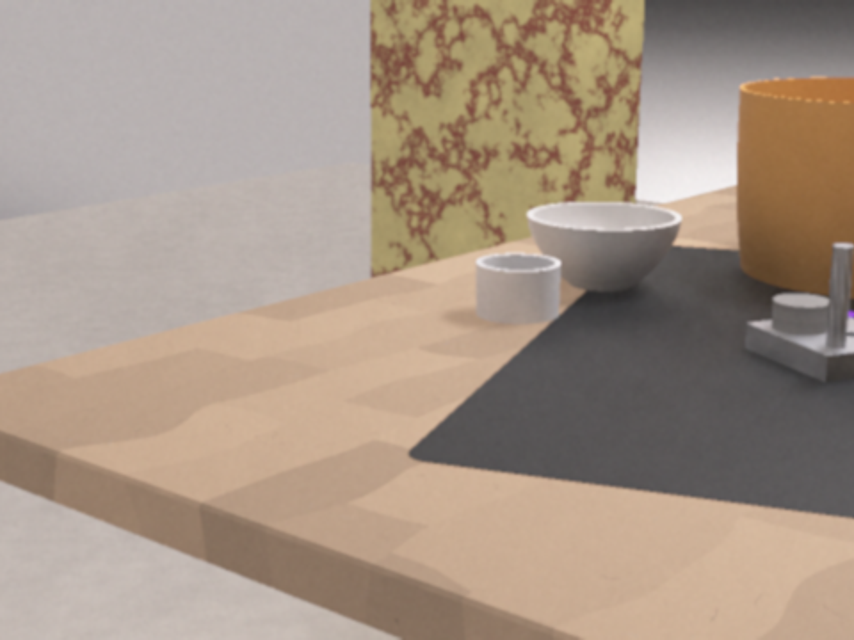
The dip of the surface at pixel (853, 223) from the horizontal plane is 86 degrees.
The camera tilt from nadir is 75 degrees.
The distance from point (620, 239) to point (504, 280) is 11 cm.
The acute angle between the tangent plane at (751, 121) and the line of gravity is 0 degrees.
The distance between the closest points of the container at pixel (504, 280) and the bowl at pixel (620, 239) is 3 cm.
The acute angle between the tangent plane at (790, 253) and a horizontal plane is 83 degrees.
